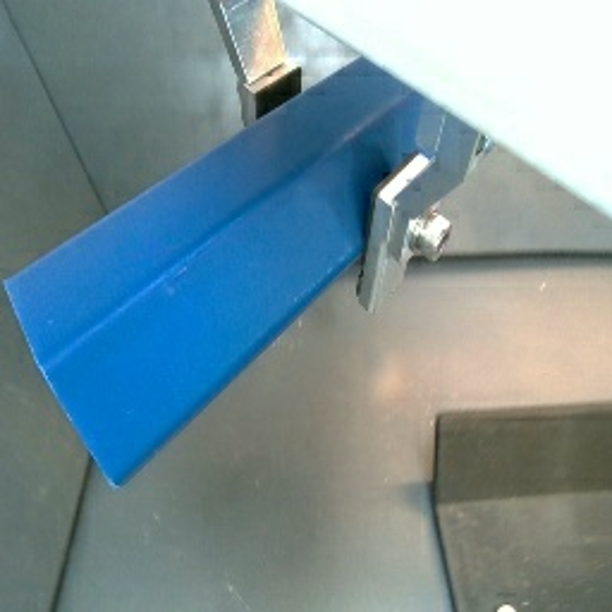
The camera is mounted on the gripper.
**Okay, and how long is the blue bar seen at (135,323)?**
113 millimetres.

